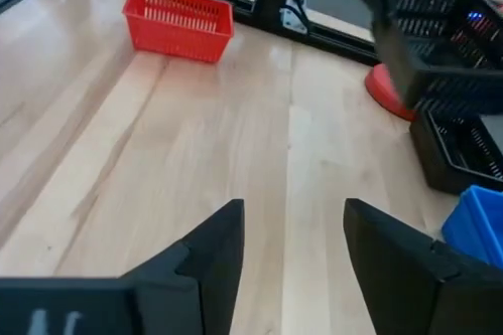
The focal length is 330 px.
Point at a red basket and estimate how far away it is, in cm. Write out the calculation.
Location: (185, 29)
Endpoints: (123, 10), (230, 37)
Span in pixels = √((230 - 123)² + (37 - 10)²) = 110 px
Actual span ≈ 15.0 cm
Distance from the camera = focal length × actual span / span in pixels = 330 × 15.0 / 110 = 45.0 cm
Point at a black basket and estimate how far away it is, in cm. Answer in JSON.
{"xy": [459, 137], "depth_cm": 54.1}
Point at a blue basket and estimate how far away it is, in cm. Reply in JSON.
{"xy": [501, 227], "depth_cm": 40.6}
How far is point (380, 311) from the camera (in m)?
0.08
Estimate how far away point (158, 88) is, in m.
0.43
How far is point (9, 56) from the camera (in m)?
0.39
